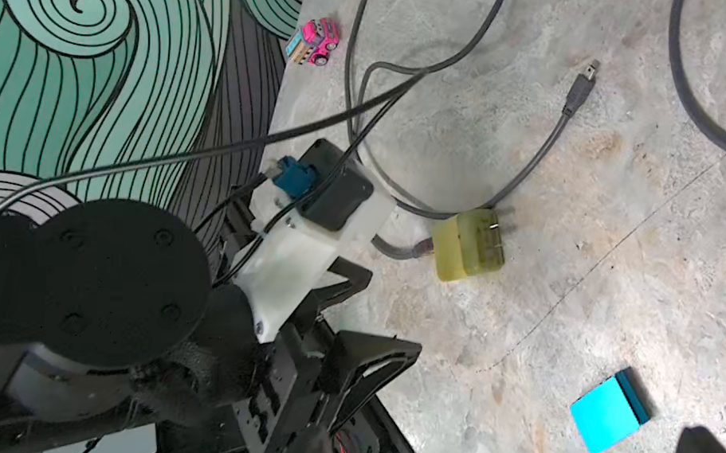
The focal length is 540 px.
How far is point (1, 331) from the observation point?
197 millimetres

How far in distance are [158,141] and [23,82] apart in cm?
13.1

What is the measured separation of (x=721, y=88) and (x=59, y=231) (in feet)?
0.954

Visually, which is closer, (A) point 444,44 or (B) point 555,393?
(B) point 555,393

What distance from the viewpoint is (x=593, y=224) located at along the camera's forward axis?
30.5 centimetres

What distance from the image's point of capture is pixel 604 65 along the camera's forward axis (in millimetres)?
295

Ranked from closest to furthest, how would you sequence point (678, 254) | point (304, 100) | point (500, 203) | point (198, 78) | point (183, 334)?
point (183, 334), point (678, 254), point (500, 203), point (304, 100), point (198, 78)

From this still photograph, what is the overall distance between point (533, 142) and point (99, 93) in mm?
485

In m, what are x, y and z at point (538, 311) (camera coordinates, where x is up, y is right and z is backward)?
(-0.052, 0.115, -0.340)

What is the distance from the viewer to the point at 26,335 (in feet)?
0.654

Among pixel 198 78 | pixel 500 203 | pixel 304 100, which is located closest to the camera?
pixel 500 203

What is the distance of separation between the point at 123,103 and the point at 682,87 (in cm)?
57.7

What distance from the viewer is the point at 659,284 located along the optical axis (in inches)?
10.65

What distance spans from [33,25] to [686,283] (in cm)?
60.7

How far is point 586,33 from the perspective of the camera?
305 millimetres

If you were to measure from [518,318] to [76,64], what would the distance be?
506 millimetres

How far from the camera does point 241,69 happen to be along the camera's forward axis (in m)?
0.679

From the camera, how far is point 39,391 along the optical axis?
0.723 feet

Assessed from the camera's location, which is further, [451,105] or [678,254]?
[451,105]

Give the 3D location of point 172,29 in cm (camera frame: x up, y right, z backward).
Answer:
(20.2, -19.6, -62.6)

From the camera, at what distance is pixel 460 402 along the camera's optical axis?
15.79 inches

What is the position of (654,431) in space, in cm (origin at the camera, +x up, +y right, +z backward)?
(-10.4, 15.8, -27.5)

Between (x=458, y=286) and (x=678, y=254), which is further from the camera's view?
(x=458, y=286)
